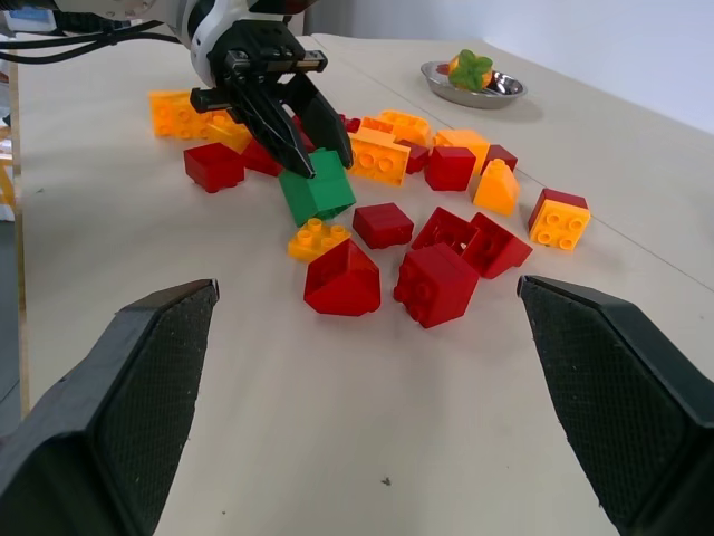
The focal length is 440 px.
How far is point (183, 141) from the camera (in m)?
0.369
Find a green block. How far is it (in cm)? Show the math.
Position in the image: (317, 190)
Endpoints: (285, 199), (348, 174)
Size in pixels = sqrt((348 - 285)^2 + (199 - 174)^2) = 68 px
Actual size: about 4.4 cm
Depth = focal length * actual size / size in pixels = 440 * 4.4 / 68 = 28.5 cm
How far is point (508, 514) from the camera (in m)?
0.166
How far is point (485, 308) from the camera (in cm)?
26.0
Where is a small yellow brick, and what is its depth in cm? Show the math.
Position in the image: (315, 238)
Endpoints: (288, 255), (334, 225)
Size in pixels = sqrt((334 - 288)^2 + (255 - 225)^2) = 55 px
Actual size: about 3.4 cm
Depth = focal length * actual size / size in pixels = 440 * 3.4 / 55 = 27.2 cm
